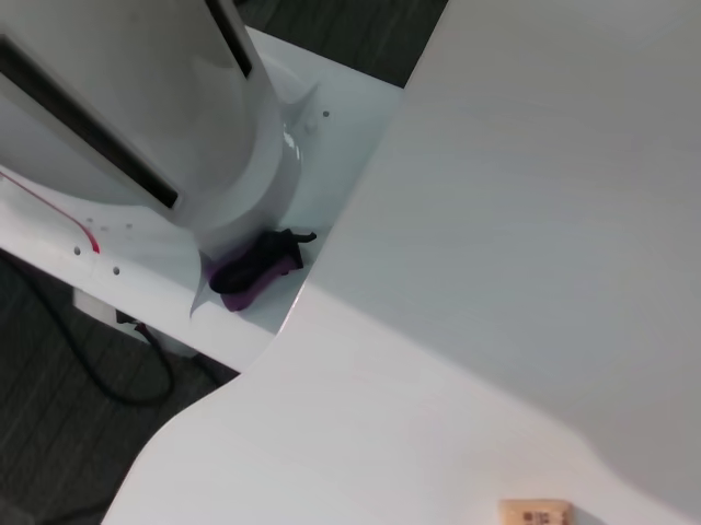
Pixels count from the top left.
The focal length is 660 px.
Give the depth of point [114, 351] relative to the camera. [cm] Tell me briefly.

Point [114, 351] sits 104.5 centimetres from the camera.

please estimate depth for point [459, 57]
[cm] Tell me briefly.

Point [459, 57] appears at a camera distance of 25.8 centimetres.

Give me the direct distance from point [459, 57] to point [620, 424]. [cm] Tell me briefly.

The estimated distance from point [620, 424] to point [459, 57] is 14.6 centimetres.

